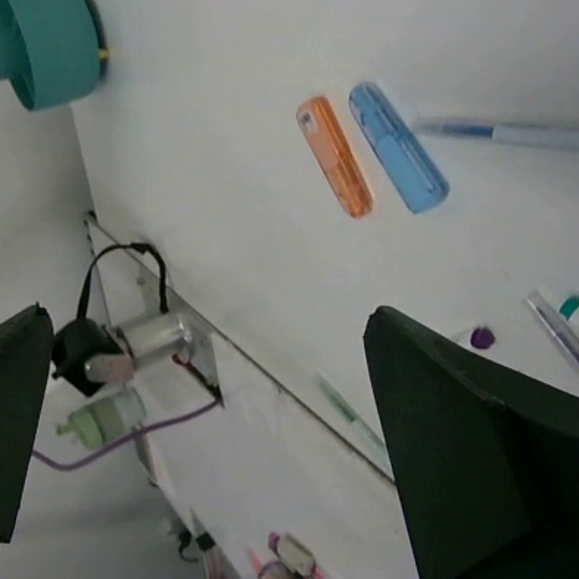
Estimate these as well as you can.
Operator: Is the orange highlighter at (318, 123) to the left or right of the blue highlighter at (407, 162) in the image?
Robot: left
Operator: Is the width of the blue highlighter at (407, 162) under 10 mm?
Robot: No
